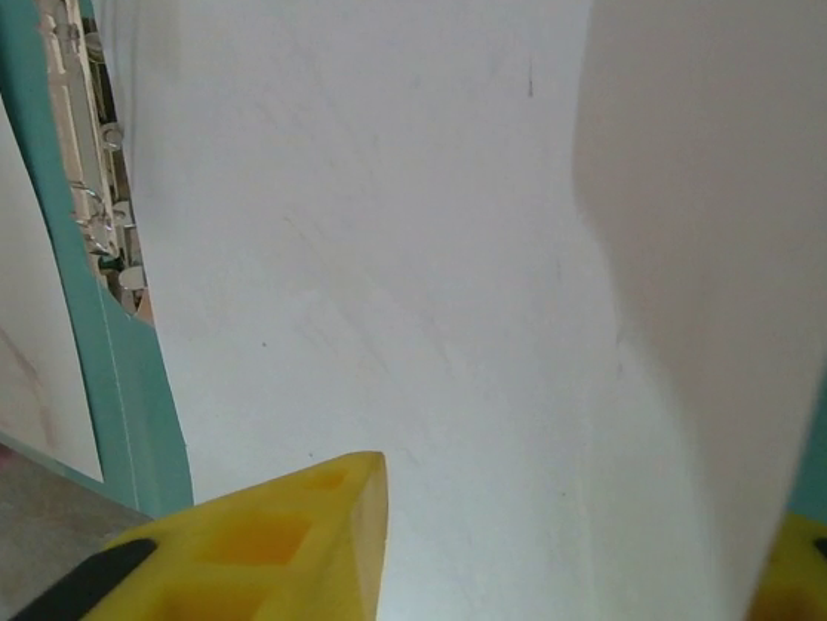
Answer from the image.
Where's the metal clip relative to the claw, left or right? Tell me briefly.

I'd say left.

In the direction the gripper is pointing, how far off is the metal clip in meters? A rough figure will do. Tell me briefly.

About 0.09 m, forward only.

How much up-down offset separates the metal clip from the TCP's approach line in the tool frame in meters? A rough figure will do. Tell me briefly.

Target offset 0.05 m up.

